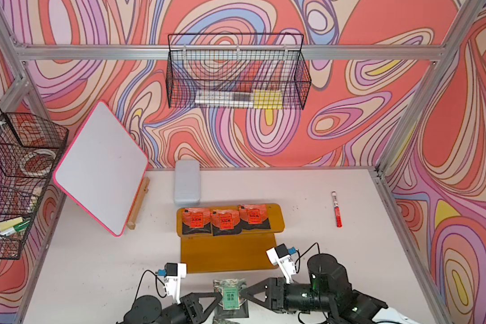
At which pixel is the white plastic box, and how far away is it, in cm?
(187, 176), 118.3 cm
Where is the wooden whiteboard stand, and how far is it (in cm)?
(136, 209), 105.0 cm
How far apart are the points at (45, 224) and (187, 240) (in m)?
0.492
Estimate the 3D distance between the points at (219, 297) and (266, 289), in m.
0.115
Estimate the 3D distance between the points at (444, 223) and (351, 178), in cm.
34.7
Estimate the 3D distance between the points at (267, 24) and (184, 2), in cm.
22.6
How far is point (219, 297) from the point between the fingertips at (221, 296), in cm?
0.7
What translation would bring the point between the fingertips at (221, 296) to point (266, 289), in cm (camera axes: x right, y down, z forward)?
9.7, -3.2, -5.4
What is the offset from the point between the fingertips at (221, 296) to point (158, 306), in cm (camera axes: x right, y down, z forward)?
-12.2, -2.2, -13.7
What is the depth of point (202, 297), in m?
0.732
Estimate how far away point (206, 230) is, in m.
0.887
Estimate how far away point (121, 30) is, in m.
0.889
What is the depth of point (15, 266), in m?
0.930
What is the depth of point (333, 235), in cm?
106.1
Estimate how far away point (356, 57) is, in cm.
95.2
